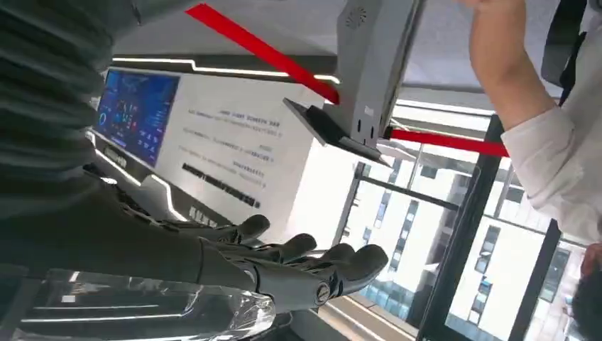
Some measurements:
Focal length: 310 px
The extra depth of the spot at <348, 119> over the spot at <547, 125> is 59.5 cm.
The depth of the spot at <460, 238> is 290.7 cm.
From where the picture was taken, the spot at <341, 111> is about 119.7 cm away.
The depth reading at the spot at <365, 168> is 393.1 cm.
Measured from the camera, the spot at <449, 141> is 132.2 cm away.
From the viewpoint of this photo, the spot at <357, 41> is 119.4 cm away.
